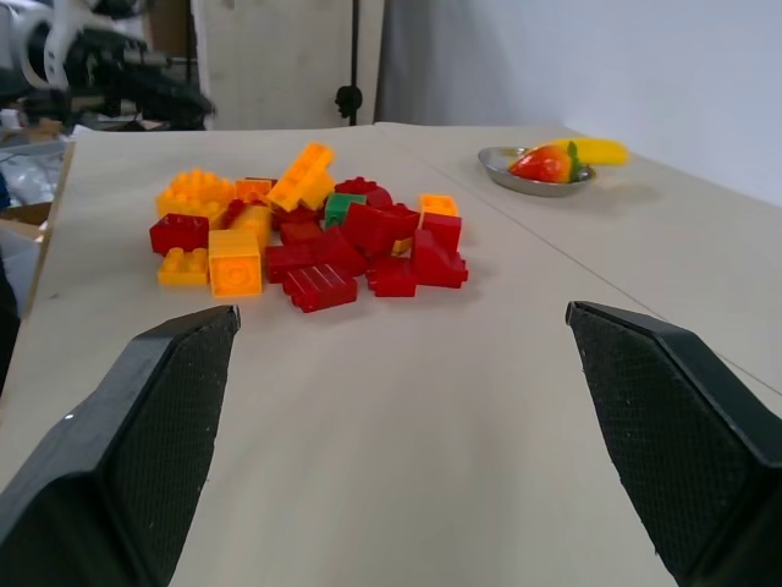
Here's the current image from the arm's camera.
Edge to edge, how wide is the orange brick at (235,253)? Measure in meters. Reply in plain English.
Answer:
Width-wise, the orange brick at (235,253) comes in at 0.032 meters.
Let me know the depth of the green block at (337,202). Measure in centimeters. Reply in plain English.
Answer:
Measured from the camera, the green block at (337,202) is 39.6 centimeters away.
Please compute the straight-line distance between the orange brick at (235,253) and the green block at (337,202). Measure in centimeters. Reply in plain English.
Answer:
From the orange brick at (235,253) to the green block at (337,202) it is 11.6 centimeters.
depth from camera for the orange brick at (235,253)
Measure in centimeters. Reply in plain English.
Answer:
The orange brick at (235,253) lies at roughly 30.8 centimeters from the camera.
